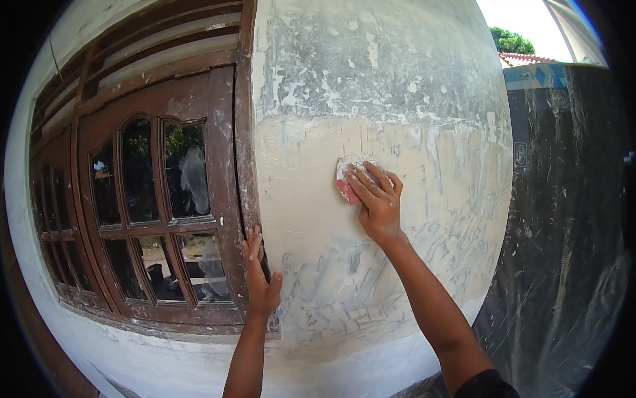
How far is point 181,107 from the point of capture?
328 mm

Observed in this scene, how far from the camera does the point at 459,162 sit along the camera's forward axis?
461 millimetres

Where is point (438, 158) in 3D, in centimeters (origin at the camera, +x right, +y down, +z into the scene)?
(29.7, -10.1, 44.3)

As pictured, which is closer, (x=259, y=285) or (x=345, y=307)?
(x=259, y=285)

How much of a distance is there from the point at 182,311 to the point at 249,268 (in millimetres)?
288

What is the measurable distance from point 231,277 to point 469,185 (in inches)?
26.73

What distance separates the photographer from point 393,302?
1.617 feet

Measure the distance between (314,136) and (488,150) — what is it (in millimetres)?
576

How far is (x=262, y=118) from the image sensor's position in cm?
34.0

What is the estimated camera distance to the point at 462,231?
51.0 centimetres

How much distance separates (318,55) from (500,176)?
2.311 ft

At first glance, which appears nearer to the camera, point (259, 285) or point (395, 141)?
point (259, 285)

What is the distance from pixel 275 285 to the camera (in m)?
0.346

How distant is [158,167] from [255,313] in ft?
1.191

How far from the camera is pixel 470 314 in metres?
0.651

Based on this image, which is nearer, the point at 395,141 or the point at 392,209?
the point at 392,209

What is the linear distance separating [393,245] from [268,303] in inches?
10.05

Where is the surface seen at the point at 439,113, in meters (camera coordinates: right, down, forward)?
(0.304, -0.216, 0.423)

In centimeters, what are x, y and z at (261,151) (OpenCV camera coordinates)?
(-10.0, -8.4, 35.4)

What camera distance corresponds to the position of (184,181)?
0.374 m

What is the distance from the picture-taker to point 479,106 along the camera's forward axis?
453 mm
